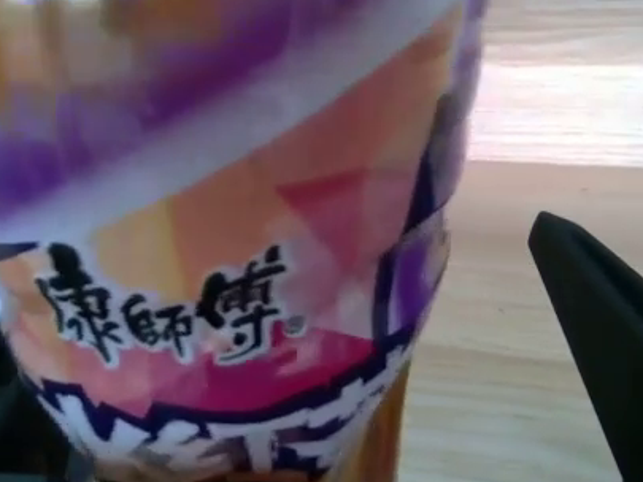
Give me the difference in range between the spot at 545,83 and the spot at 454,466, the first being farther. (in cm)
Approx. 16.4 centimeters.
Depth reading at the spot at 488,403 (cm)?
Approx. 20.6 centimeters.
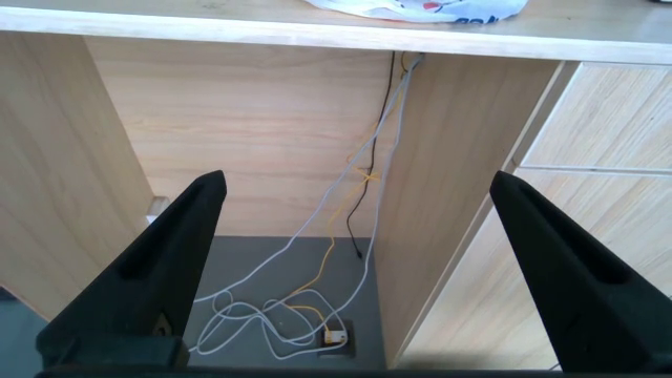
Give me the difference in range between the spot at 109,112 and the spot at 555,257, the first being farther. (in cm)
Approx. 76.1 centimeters.
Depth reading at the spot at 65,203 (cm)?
Approx. 71.7 centimeters.
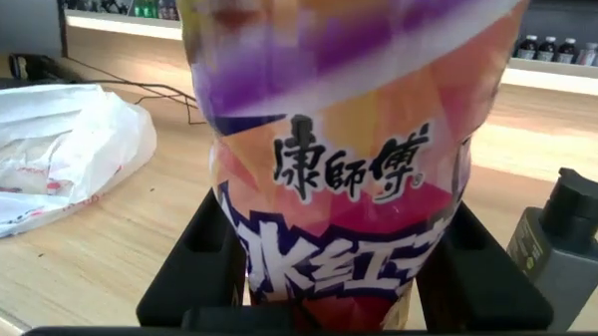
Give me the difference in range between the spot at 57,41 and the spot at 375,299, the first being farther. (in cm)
Approx. 56.5 centimeters.
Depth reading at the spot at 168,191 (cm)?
Approx. 42.1 centimeters.
